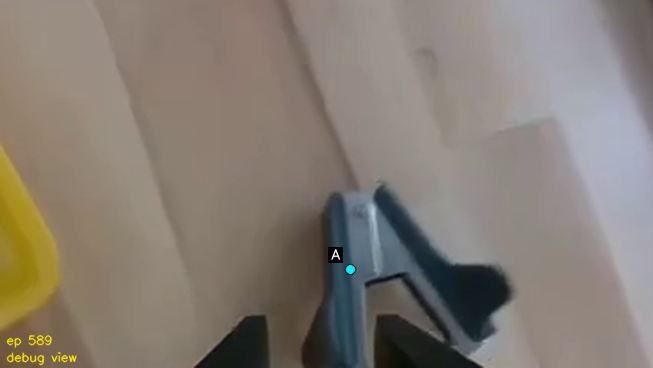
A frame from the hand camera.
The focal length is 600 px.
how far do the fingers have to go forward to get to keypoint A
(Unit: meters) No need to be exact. 0.05 metres.
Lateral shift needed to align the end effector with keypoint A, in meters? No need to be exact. Right: 0.01 metres.
